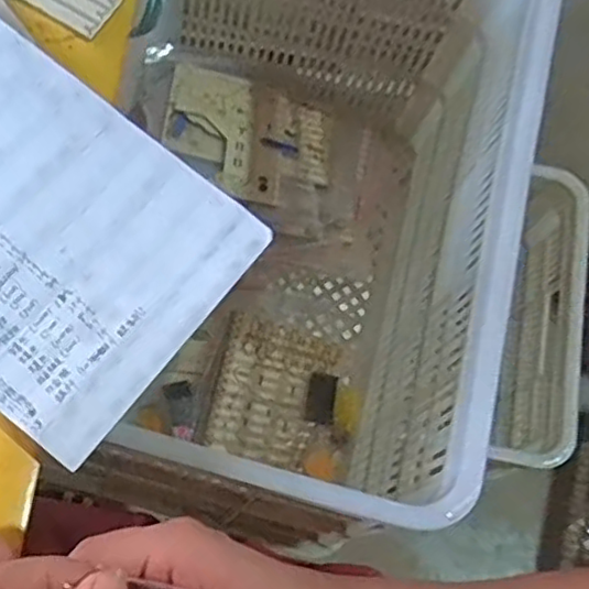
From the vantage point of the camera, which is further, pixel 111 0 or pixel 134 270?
pixel 111 0

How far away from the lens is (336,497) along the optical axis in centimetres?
50.5

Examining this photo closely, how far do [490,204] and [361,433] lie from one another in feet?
0.954

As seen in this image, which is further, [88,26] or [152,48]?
[152,48]

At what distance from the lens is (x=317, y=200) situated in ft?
3.003

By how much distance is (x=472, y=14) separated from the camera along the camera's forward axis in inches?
36.04

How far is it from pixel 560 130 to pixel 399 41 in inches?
34.82

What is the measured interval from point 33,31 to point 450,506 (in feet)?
1.492

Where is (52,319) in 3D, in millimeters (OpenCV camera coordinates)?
(-151, 16, 420)

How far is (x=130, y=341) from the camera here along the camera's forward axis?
1.406ft

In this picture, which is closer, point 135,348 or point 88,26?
point 135,348

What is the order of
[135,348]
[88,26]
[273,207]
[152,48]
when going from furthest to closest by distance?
[152,48], [273,207], [88,26], [135,348]

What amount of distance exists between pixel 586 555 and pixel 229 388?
0.757 m

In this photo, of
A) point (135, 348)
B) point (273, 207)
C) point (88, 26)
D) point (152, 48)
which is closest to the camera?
point (135, 348)

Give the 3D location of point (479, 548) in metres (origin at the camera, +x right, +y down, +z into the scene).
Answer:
(0.295, 0.425, 1.192)

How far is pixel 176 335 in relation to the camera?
0.438m

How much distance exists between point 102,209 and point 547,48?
0.437 metres

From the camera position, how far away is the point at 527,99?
0.699 meters

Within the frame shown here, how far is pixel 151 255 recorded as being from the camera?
1.494ft

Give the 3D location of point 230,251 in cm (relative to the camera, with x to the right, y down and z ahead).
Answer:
(-4.5, -2.5, 47.3)

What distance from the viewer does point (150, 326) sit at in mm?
436

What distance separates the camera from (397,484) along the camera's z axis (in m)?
0.663

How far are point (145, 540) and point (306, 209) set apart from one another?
63.9 centimetres
